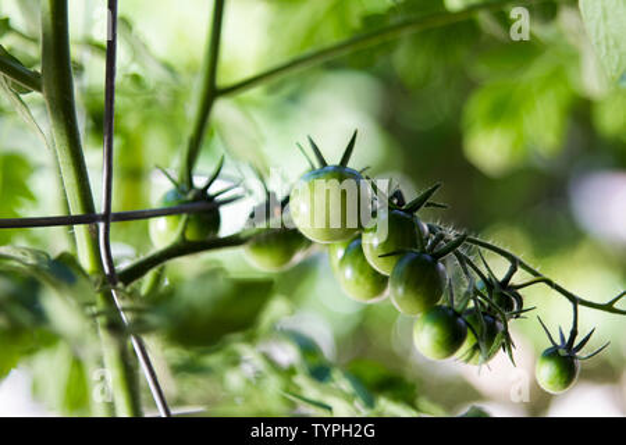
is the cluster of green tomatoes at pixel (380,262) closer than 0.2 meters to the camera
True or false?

false

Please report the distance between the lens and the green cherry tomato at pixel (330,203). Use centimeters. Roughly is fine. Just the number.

34

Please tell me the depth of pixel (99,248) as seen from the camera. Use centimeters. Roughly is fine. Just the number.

34

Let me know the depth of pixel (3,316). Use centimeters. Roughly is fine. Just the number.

26

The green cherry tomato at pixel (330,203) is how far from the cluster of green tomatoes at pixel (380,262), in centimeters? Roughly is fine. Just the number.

3

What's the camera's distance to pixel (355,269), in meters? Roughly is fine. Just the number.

0.36

